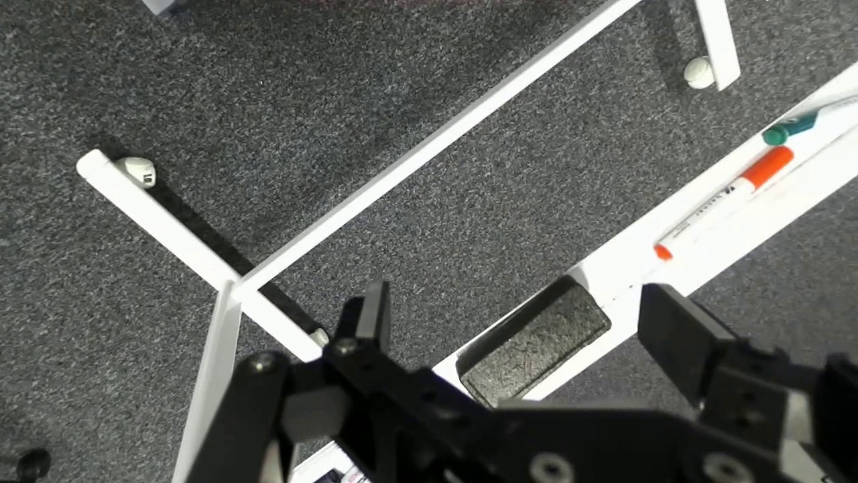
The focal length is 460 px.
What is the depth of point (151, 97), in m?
0.936
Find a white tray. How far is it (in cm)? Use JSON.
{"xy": [621, 278], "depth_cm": 41.2}
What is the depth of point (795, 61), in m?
1.328
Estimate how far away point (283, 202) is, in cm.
110.0
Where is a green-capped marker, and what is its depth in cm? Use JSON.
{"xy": [800, 126], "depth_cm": 37.6}
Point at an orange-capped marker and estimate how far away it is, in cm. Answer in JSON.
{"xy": [723, 204], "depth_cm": 39.5}
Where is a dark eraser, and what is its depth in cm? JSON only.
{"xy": [535, 346], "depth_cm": 37.0}
